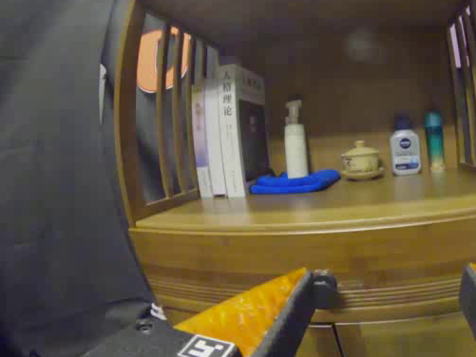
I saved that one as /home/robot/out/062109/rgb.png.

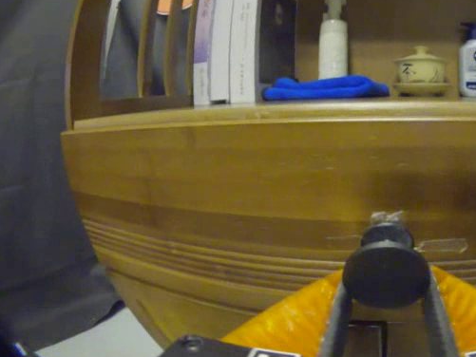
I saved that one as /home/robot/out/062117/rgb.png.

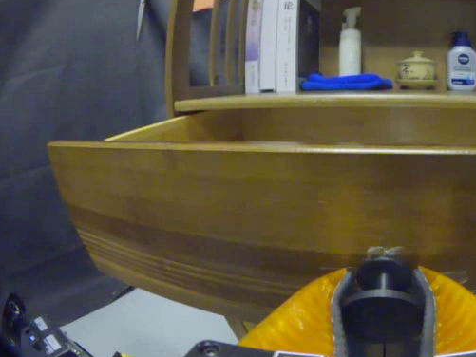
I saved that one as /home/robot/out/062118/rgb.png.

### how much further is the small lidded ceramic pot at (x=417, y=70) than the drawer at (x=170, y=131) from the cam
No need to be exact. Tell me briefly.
Roughly 100mm.

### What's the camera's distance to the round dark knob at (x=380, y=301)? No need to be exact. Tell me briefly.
Looks like 97mm.

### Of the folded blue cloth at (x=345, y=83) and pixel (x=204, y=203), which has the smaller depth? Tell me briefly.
Pixel (x=204, y=203) sits closer.

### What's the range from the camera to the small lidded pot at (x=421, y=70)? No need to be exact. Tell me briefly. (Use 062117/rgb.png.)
It's roughly 327mm from the lens.

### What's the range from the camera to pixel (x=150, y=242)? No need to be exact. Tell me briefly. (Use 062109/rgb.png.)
Roughly 416mm.

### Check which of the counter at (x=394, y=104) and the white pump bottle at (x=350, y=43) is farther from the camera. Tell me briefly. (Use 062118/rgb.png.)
The farther one is the white pump bottle.

